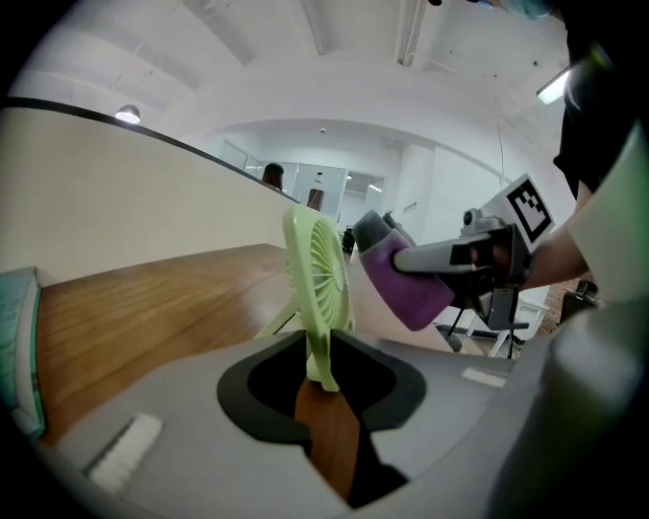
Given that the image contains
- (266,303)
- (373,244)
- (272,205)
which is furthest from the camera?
(272,205)

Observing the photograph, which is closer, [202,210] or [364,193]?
[202,210]

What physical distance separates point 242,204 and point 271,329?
511mm

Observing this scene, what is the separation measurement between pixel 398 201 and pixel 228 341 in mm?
3401

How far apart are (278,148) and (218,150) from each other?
64.47 inches

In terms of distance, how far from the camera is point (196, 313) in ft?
0.532

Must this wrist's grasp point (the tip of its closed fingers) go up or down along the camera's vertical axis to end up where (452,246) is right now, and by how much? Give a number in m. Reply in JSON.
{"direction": "up", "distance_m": 0.063}

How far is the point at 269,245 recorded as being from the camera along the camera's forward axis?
673 millimetres

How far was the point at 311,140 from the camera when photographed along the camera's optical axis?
3.338 metres

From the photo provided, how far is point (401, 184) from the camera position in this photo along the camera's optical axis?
2773 millimetres

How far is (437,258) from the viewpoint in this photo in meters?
0.124

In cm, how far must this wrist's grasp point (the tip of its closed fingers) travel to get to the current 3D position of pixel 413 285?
9.3

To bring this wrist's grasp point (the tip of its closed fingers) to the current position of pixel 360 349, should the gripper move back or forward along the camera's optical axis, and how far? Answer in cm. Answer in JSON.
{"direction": "back", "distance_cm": 3.4}

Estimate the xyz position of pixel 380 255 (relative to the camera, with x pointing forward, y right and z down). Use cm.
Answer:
(15.3, 6.1, -0.1)

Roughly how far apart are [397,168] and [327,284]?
4.114 m

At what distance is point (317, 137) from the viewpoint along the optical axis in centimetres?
329.2

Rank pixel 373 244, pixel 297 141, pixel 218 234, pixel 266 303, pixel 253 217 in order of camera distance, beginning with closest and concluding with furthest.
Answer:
pixel 373 244 → pixel 266 303 → pixel 218 234 → pixel 253 217 → pixel 297 141

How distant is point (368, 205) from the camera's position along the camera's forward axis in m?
3.769

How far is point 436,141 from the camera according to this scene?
128.6 cm

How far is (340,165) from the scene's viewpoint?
3.385m

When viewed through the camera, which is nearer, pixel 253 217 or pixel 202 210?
pixel 202 210

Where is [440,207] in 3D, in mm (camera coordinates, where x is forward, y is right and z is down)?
(1426, 1338, -565)

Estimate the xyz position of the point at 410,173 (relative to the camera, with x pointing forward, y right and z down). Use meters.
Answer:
(2.272, 1.549, -1.469)

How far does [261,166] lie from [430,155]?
405.0 cm

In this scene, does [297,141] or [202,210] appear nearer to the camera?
[202,210]

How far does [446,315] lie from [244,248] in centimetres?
243.8

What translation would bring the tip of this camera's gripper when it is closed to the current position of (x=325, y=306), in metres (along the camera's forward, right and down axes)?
(0.001, -0.006, -0.016)
